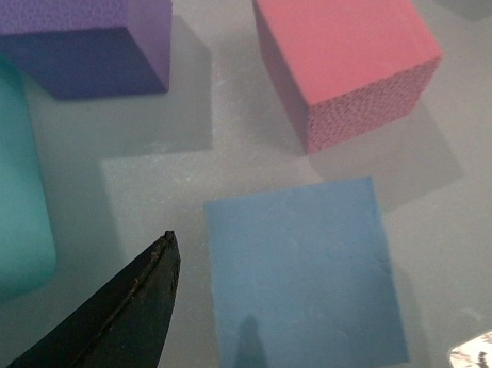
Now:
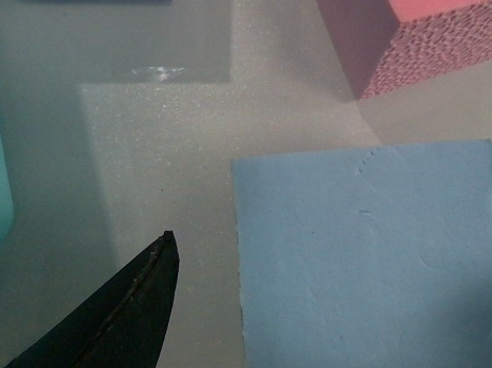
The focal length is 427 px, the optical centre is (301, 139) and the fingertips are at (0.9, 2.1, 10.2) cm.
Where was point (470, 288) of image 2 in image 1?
[357, 273]
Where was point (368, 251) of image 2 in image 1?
[292, 254]
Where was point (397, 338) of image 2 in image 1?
[311, 308]
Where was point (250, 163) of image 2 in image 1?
[216, 203]
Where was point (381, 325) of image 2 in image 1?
[301, 300]
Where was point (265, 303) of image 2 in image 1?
[227, 291]
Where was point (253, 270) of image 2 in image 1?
[219, 270]
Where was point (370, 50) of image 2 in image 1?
[301, 121]
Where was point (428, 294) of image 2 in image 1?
[331, 278]
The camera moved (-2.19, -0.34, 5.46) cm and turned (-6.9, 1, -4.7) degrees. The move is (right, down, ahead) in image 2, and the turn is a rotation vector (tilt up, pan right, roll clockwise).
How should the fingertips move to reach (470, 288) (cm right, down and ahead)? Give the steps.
Same point in image 1: (357, 273)
Lens distortion: small
Corrected for the turn = (357, 273) rotated by (6.9, -1, 4.7) degrees = (339, 222)
Parallax in x = 339 − 470 = -131 px
Pixels from centre = 339 − 301 = 38 px
Depth = (focal length × move right − pixels from centre × move ahead) ÷ parallax = (427 × (-2.19) − 38 × 5.46) ÷ (-131) = (-935.13 − 207.48) ÷ (-131) = -1142.61 ÷ (-131) = 8.7 cm
Right of the camera = (x − centre x) × depth ÷ focal length = (470 − 301) × 8.7 ÷ 427 = 3.4 cm
Down from the camera = (y − centre y) × depth ÷ focal length = (288 − 139) × 8.7 ÷ 427 = 3.0 cm
From the fingertips = (right, down, depth) − fingertips = (3.4, 3.0, 8.7) − (0.9, 2.1, 10.2) = (2.5, 0.9, -1.5) cm
Between the fingers? maybe
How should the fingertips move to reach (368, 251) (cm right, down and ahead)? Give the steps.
Same point in image 1: (292, 254)
Lens distortion: small
Corrected for the turn = (292, 254) rotated by (6.9, -1, 4.7) degrees = (278, 199)
Parallax in x = 278 − 368 = -90 px
Pixels from centre = 278 − 301 = -23 px
Depth = (focal length × move right − pixels from centre × move ahead) ÷ parallax = (427 × (-2.19) − (-23) × 5.46) ÷ (-90) = (-935.13 − (-125.58)) ÷ (-90) = -809.55 ÷ (-90) = 9.0 cm
Right of the camera = (x − centre x) × depth ÷ focal length = (368 − 301) × 9.0 ÷ 427 = 1.4 cm
Down from the camera = (y − centre y) × depth ÷ focal length = (251 − 139) × 9.0 ÷ 427 = 2.4 cm
From the fingertips = (right, down, depth) − fingertips = (1.4, 2.4, 9.0) − (0.9, 2.1, 10.2) = (0.5, 0.3, -1.2) cm
Between the fingers? yes
